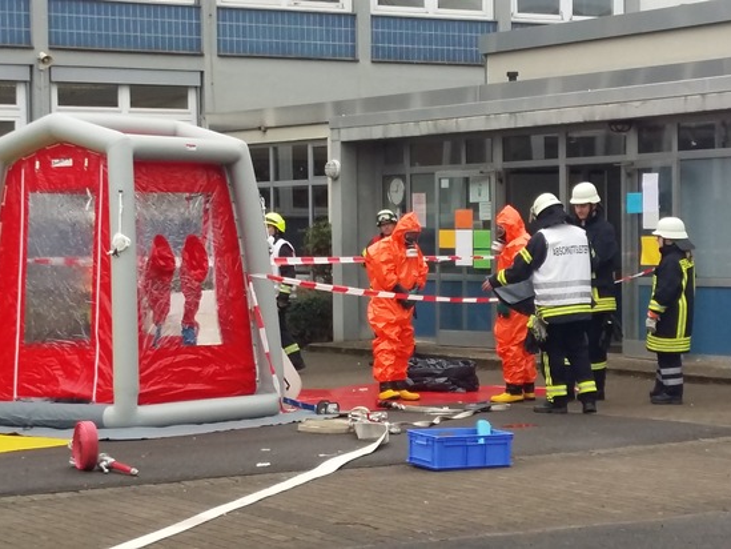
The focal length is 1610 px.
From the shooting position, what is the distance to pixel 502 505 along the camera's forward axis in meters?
9.56

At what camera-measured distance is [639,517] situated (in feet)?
30.2

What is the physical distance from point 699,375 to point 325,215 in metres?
9.33

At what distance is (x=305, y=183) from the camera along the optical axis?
80.0 ft

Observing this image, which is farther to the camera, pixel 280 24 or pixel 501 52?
pixel 280 24

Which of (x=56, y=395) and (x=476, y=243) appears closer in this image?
(x=56, y=395)

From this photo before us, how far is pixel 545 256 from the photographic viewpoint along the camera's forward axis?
13.8 metres

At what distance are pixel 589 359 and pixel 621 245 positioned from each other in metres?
4.08

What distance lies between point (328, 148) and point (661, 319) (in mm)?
9462

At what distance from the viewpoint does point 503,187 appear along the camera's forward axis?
19.3m

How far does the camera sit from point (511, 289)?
13.9 meters

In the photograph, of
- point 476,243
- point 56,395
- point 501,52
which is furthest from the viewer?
point 501,52

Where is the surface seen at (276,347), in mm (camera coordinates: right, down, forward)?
(-763, 621, 13777)

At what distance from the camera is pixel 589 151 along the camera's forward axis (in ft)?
59.9

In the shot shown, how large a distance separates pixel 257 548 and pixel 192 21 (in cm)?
1998

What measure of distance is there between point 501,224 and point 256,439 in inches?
146

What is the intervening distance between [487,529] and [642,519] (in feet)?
3.19

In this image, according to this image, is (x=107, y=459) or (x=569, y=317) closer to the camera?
(x=107, y=459)

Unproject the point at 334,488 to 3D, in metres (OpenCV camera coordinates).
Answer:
(-0.19, 1.35, 10.17)

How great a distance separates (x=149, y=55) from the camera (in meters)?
27.1

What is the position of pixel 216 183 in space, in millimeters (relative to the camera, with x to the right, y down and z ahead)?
(-1255, -768, 13553)

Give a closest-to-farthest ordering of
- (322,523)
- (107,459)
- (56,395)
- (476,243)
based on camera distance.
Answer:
(322,523), (107,459), (56,395), (476,243)

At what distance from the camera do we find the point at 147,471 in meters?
10.8
